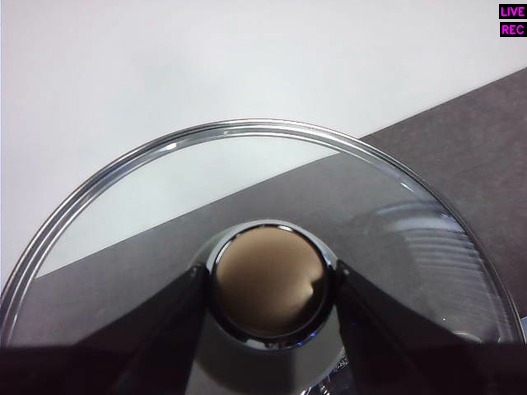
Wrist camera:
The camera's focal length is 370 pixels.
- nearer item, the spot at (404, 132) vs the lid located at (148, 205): lid located at (148, 205)
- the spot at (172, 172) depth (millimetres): 642
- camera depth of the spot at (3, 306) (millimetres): 171
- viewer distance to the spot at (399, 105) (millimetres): 796
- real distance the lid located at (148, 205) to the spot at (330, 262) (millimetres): 578
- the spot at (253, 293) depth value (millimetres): 117
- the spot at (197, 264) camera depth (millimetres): 137
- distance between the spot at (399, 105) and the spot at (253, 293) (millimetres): 769
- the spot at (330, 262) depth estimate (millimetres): 123
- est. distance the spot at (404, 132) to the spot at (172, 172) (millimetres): 516
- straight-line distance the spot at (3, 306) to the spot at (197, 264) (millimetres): 103
